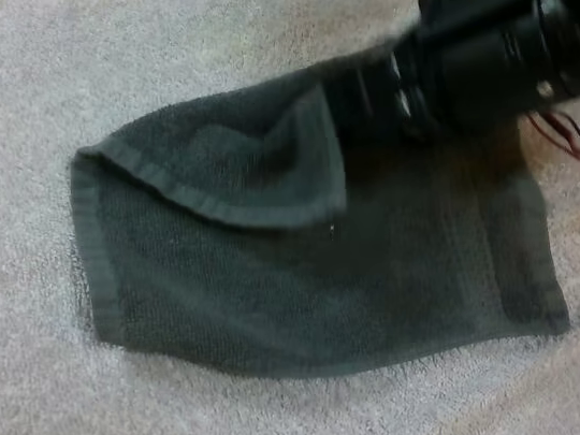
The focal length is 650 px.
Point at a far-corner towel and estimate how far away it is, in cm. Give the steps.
Location: (255, 247)
Edges: (85, 267), (533, 182)
Span in pixels = √((533 − 85)² + (267 − 182)²) = 456 px
Real span ≈ 27.6 cm
Depth = focal length × real span ÷ span in pixels = 650 × 27.6 ÷ 456 = 39.3 cm
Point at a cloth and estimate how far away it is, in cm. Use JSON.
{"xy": [95, 424], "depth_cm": 31.1}
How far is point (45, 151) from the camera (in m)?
0.35
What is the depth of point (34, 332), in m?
0.32
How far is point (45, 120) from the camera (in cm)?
36.0
